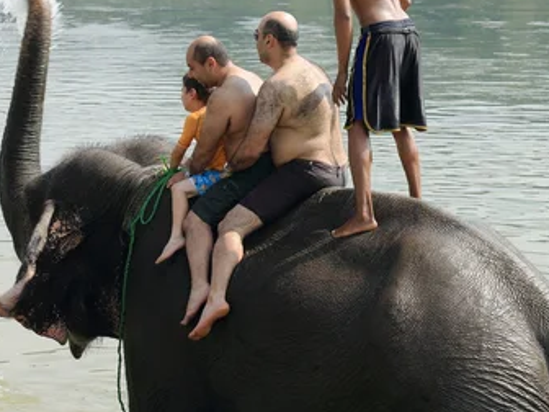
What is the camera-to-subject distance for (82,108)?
65.1ft

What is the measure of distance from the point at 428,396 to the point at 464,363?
0.19 metres

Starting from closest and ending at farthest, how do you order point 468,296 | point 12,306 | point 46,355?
1. point 468,296
2. point 12,306
3. point 46,355

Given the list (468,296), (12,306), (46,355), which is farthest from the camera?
(46,355)

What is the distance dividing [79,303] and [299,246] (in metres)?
1.40

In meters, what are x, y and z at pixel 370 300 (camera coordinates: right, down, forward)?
(0.39, 0.38, 7.17)

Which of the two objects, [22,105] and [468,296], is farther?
[22,105]

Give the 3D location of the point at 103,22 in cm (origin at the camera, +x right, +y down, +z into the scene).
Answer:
(-278, -300, 2890)

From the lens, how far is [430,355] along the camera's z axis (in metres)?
6.96

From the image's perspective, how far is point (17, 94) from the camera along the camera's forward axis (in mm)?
8375

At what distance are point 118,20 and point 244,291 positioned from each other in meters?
22.0

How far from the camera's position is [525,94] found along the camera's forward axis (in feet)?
66.9

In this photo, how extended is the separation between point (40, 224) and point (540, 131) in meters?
10.4

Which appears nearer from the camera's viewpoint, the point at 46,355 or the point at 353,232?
the point at 353,232

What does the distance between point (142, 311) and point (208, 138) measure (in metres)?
0.85

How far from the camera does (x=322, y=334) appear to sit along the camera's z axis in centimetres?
730

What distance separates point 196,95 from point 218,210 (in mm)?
667

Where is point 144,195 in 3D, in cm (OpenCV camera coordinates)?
(-60, -5, 820)

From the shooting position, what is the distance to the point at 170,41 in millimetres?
26008

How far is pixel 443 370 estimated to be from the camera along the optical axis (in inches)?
273

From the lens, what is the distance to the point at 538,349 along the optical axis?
699 cm

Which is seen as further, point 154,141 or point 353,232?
point 154,141

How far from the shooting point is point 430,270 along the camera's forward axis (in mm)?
7078
